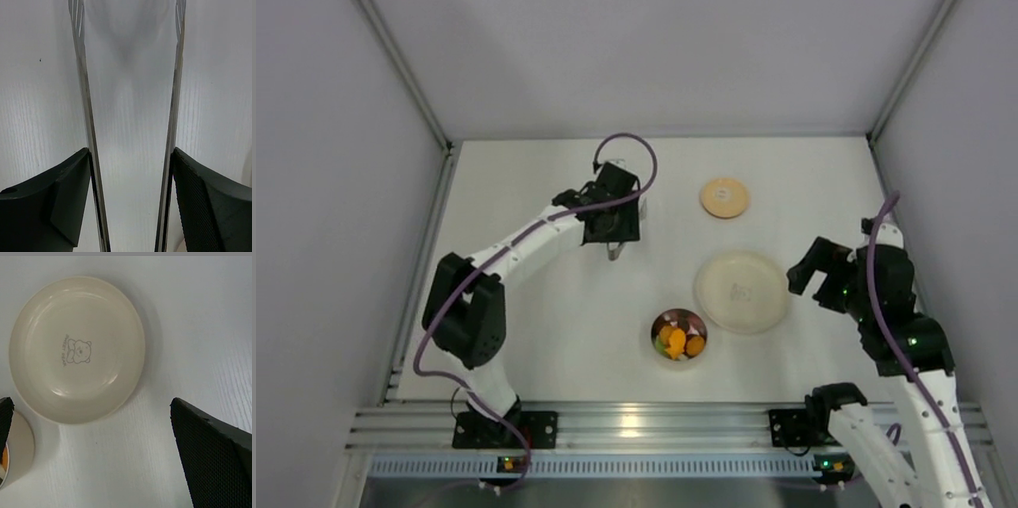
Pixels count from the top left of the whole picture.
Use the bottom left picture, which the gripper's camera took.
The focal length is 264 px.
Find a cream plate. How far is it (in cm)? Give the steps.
Pixel: (76, 309)
Opposite edges: (54, 282), (99, 418)
Size in the image = sqrt((99 - 54)^2 + (418 - 282)^2) = 143 px
Actual size ≈ 19.5 cm
Distance = focal length * actual size / size in the image = 264 * 19.5 / 143 = 36.0 cm
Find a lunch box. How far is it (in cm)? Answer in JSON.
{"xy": [21, 445], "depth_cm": 35.5}
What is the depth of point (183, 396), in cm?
32.3
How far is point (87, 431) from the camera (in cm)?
36.3
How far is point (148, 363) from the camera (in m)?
0.34
